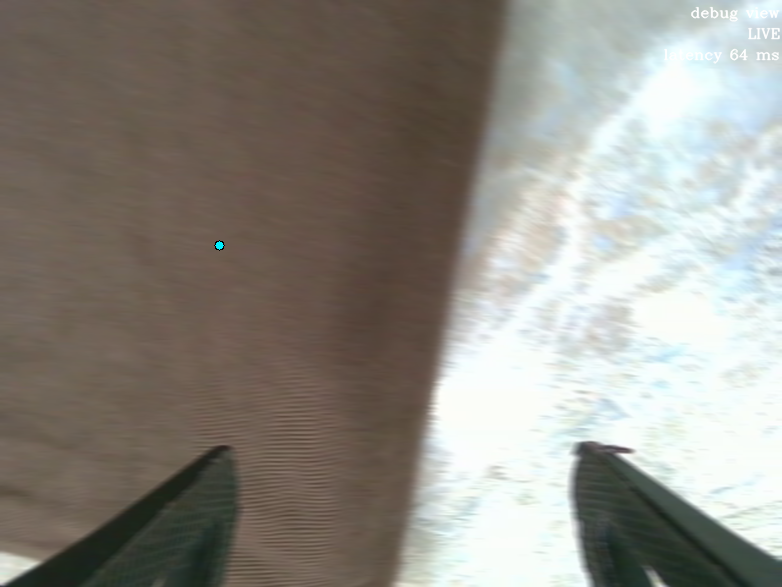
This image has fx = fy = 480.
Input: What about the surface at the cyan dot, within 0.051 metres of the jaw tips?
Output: no
